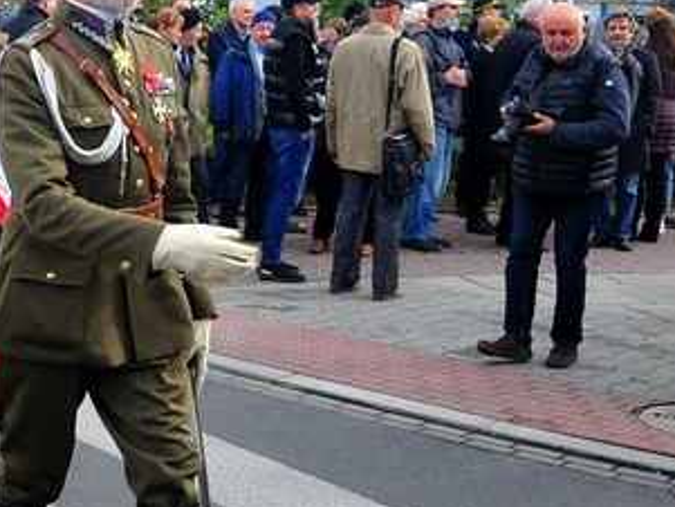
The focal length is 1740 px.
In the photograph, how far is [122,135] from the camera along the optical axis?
4.34 meters

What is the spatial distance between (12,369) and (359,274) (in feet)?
26.9

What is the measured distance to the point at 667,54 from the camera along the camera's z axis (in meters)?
14.9

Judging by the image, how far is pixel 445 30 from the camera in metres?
14.3

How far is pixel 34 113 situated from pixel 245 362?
5216mm

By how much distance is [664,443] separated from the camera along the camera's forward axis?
7.84m

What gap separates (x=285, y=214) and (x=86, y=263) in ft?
26.8

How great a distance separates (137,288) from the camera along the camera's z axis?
4.25 meters

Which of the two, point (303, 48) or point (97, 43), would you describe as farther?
point (303, 48)

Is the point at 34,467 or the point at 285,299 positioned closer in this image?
the point at 34,467

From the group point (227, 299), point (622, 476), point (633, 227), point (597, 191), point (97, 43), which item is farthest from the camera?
point (633, 227)

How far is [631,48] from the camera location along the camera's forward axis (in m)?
14.3

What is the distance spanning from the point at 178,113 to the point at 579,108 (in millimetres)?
5073

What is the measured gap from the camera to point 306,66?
1280 centimetres

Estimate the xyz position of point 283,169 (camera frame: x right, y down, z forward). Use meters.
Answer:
(-0.39, -0.61, 12.70)

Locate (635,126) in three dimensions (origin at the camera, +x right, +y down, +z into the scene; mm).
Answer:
(2411, -1031, 14513)

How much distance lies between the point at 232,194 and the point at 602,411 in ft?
18.5

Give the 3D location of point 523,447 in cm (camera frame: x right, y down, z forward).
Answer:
(82, 86, 782)

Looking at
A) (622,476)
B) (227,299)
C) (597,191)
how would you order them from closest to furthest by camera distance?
(622,476) → (597,191) → (227,299)

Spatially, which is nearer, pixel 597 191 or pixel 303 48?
pixel 597 191

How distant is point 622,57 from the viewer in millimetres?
13888

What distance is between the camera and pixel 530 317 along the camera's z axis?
9640 mm

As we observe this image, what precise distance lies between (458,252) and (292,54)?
8.03 ft
